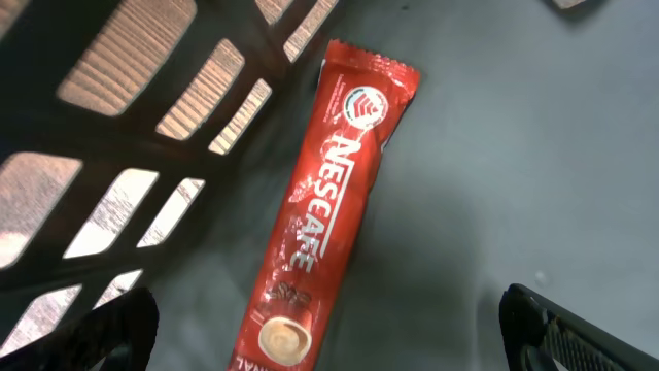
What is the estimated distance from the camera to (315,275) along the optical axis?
0.109 meters

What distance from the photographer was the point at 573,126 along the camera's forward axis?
0.387 ft

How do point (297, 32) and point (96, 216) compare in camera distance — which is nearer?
point (96, 216)

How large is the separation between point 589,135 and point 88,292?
0.169 metres

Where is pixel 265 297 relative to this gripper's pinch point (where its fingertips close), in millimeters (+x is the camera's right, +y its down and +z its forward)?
(-21, 3, 16)

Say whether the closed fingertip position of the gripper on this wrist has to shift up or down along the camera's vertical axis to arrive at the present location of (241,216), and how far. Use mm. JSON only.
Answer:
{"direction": "up", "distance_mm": 22}

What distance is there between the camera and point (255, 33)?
0.082 m

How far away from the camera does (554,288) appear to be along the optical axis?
119 mm

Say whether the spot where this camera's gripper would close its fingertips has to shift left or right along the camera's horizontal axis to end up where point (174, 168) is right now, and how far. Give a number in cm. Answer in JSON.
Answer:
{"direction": "left", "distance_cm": 4.1}

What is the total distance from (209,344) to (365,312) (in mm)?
61

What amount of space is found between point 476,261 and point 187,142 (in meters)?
0.103

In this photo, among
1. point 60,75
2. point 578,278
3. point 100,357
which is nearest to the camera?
point 60,75

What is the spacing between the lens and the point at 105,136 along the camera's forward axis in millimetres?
65

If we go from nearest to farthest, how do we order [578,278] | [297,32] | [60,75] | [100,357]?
[60,75]
[100,357]
[297,32]
[578,278]

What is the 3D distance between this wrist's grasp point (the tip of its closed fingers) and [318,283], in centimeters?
1.5

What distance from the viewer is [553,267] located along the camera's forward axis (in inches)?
4.67

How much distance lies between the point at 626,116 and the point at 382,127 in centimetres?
8.8

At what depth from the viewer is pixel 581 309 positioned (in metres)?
0.118

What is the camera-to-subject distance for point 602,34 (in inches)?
4.61

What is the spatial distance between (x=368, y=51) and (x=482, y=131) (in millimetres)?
50

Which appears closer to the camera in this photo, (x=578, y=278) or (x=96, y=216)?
(x=96, y=216)

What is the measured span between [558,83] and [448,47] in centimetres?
4.1

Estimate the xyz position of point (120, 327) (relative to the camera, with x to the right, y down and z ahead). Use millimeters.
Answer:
(-49, 33, 78)

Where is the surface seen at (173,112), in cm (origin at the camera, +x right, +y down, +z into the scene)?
(-3.6, -1.7, 7.7)

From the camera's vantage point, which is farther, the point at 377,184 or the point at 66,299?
the point at 377,184

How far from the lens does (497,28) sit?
0.119 m

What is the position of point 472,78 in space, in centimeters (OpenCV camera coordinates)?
(5.1, -3.9, 12.0)
